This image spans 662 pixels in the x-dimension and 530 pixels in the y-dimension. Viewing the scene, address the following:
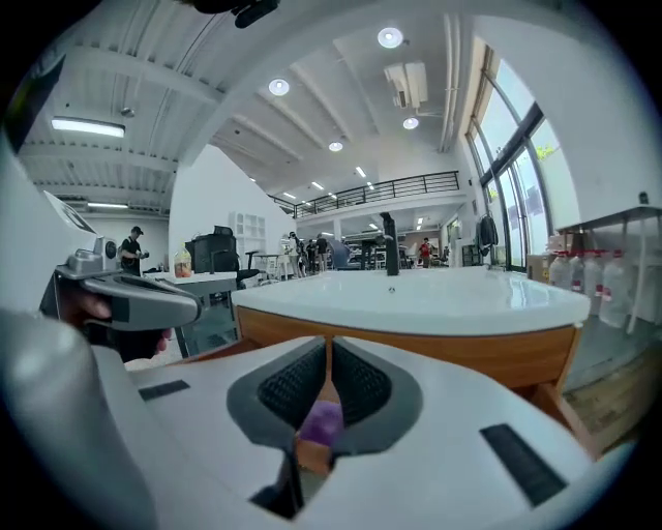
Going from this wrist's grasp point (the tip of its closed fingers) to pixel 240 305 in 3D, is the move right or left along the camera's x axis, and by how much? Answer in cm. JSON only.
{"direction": "left", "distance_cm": 19.0}

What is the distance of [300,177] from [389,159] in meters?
4.71

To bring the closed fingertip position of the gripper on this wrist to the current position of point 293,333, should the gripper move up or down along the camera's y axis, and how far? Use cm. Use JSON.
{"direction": "down", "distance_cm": 6.0}

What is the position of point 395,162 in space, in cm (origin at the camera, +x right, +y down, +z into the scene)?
(263.2, -417.4, 560.8)

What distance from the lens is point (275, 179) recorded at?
8273 millimetres

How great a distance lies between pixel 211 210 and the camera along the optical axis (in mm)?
2853

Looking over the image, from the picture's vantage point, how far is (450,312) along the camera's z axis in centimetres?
13.7

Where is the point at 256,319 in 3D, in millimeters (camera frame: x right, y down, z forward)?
(-147, 111, 273)

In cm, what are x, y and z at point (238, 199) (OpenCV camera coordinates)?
(-251.4, -167.4, 363.7)

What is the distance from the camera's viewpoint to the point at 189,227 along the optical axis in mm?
2287

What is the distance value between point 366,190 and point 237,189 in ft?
16.79

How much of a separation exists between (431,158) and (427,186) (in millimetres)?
1216

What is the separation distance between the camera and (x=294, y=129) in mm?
5305

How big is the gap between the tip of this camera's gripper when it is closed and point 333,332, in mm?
98

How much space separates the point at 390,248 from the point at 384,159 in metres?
7.21

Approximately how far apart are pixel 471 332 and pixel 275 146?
8.46 metres

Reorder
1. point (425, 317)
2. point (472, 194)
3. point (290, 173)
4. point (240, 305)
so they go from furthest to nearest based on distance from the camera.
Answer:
point (290, 173) → point (472, 194) → point (240, 305) → point (425, 317)

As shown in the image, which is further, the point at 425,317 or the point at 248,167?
the point at 248,167

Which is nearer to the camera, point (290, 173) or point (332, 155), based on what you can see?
point (332, 155)

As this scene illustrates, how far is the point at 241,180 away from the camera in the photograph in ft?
12.24

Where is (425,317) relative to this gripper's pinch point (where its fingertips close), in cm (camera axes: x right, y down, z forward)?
(10.4, 0.5, 3.7)

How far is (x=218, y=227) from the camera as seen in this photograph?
2.05 m

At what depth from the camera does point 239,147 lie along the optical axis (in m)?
5.56

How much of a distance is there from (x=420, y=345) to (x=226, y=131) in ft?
26.93

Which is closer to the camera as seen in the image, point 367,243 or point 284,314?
point 284,314

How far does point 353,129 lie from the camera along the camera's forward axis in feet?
17.44

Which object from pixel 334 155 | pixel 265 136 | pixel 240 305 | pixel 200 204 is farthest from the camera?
pixel 334 155
